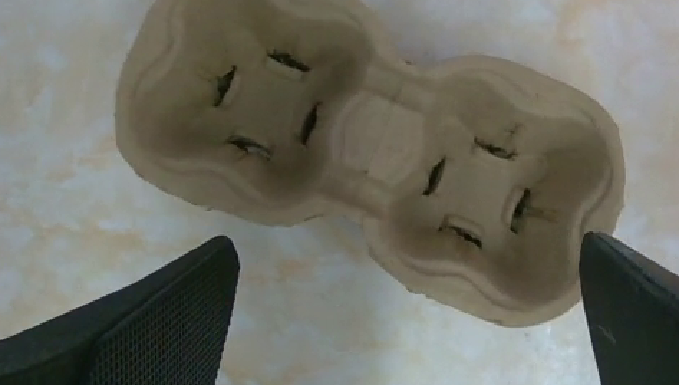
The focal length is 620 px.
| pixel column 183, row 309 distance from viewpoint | 11.8 cm. |
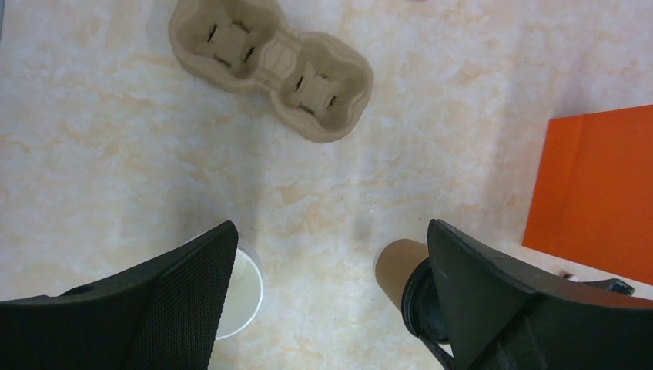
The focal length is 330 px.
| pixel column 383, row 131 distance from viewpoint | 46.0 cm. |
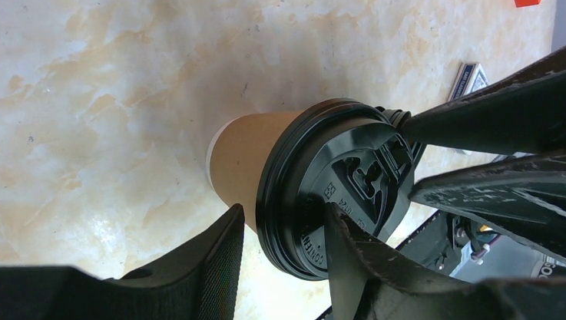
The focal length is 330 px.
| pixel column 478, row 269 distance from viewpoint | 54.3 cm. |
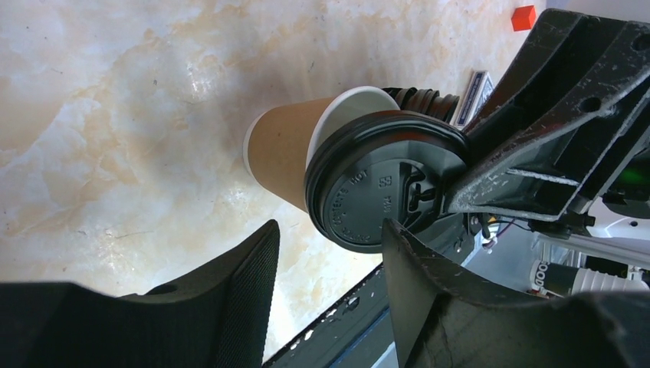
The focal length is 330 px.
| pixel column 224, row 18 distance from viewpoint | 21.4 cm. |
